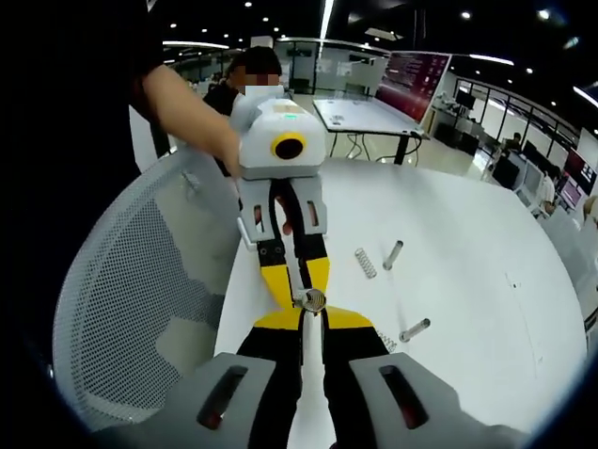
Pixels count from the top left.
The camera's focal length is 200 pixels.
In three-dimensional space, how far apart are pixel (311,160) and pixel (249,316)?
8.0 inches
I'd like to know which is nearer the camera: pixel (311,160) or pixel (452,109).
pixel (311,160)
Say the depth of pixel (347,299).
10.1 inches
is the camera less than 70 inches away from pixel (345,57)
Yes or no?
no
